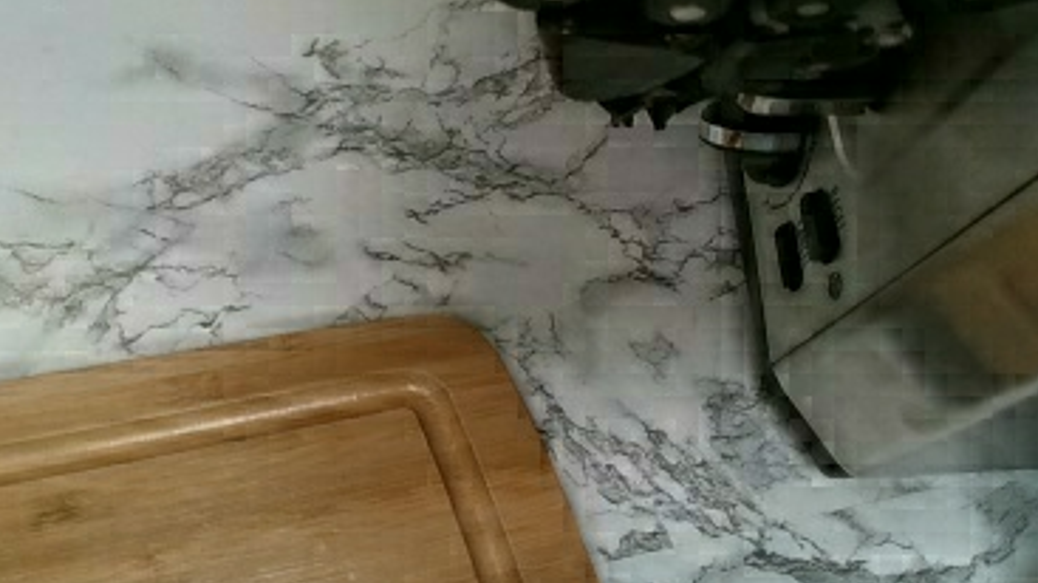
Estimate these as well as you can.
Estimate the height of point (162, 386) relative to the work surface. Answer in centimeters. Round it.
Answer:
2 centimetres
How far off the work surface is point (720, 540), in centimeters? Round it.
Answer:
0 centimetres
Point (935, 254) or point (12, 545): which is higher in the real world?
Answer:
point (935, 254)
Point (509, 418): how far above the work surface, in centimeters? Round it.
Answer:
2 centimetres
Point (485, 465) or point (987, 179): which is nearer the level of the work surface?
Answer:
point (485, 465)
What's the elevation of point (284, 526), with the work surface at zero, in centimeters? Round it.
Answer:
2 centimetres
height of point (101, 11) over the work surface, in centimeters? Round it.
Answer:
0 centimetres
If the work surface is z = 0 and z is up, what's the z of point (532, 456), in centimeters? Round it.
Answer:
2 centimetres
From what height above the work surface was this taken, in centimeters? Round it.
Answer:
23 centimetres
